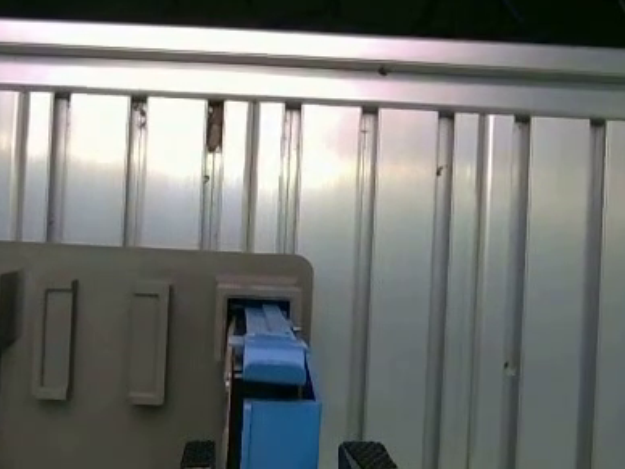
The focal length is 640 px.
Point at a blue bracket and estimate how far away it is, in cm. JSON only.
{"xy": [279, 455], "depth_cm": 16.8}
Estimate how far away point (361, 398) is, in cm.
32.9
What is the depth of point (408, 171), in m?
0.332
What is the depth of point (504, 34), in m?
1.173
